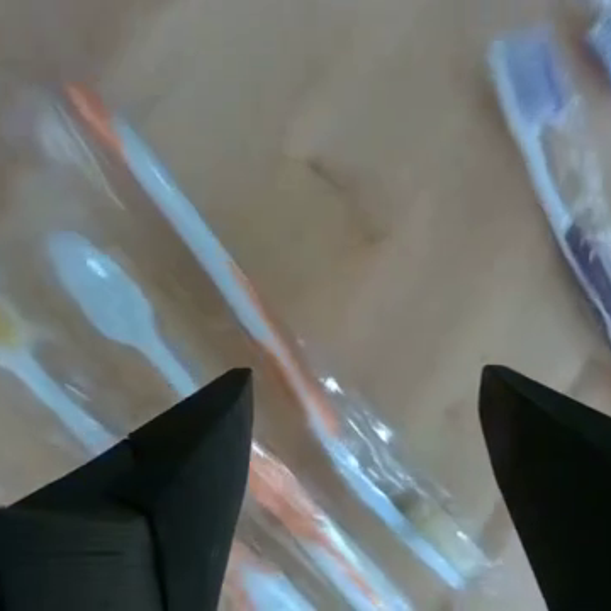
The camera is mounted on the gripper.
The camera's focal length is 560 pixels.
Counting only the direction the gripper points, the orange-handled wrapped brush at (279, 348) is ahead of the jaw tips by 5.1 centimetres.
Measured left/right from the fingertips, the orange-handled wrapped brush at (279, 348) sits 2.5 centimetres left.
